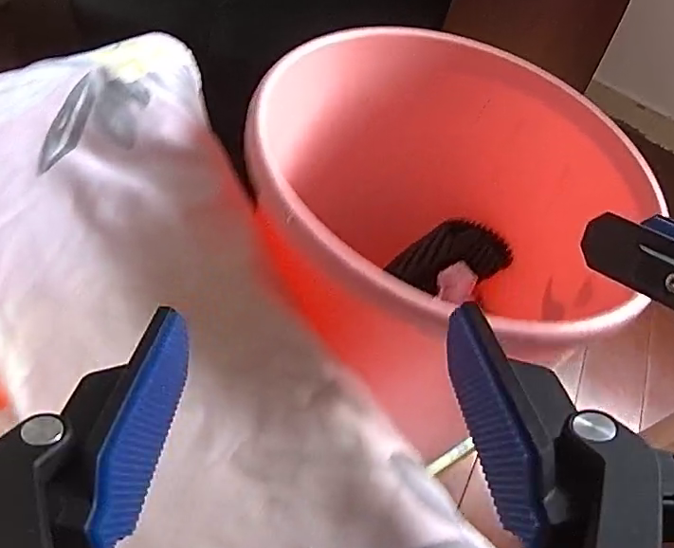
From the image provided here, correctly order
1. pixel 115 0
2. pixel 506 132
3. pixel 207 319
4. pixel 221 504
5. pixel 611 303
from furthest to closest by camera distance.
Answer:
pixel 115 0
pixel 506 132
pixel 611 303
pixel 207 319
pixel 221 504

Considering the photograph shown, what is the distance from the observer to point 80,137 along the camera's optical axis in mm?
269

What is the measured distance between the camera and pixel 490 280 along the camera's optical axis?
42.3 cm

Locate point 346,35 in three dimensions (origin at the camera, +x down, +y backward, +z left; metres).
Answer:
(-0.135, -0.314, -0.006)

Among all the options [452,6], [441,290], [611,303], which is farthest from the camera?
[452,6]

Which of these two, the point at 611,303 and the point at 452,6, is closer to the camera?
the point at 611,303

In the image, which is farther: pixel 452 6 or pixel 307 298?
pixel 452 6

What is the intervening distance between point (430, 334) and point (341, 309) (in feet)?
0.12

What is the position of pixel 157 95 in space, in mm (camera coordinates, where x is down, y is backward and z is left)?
(-91, -283, 93)

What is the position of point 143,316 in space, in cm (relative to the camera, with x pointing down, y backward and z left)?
(1.8, -22.5, 7.6)

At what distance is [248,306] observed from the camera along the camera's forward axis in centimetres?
22.7

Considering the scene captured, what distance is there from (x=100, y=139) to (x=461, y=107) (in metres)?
0.23

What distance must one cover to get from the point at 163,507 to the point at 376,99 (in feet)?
0.89

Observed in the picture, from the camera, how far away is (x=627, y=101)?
4.193 feet

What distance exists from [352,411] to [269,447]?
3.2cm

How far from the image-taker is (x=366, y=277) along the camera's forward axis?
208mm

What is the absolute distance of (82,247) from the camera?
236mm

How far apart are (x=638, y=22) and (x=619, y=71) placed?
14.1 cm

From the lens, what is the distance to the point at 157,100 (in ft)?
0.92

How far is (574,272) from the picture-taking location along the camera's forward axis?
34.5 cm

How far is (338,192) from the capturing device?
0.40m

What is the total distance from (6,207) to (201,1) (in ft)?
1.73

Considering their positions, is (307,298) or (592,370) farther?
(592,370)
